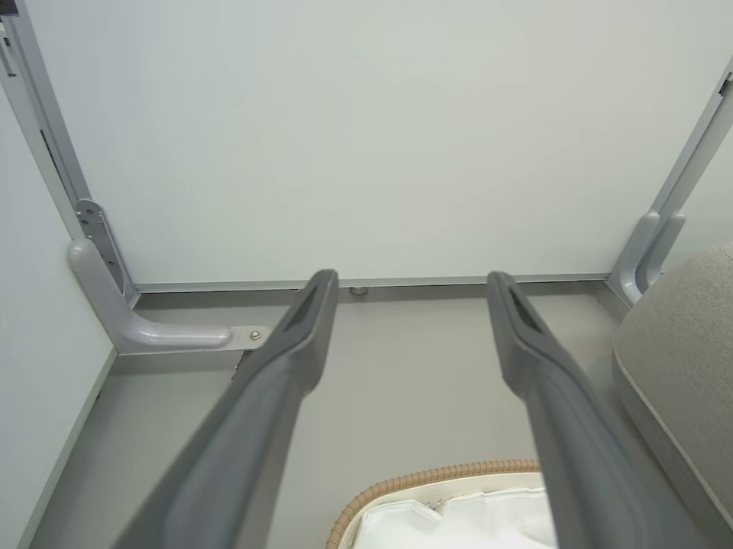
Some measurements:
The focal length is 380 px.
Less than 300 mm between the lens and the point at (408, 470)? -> no
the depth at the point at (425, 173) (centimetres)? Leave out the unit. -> 57.5
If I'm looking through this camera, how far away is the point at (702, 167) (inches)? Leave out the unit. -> 24.2
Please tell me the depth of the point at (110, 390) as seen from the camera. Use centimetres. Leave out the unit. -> 59.0
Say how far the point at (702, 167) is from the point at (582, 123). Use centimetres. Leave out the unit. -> 29.8
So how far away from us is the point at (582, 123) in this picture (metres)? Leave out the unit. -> 0.545
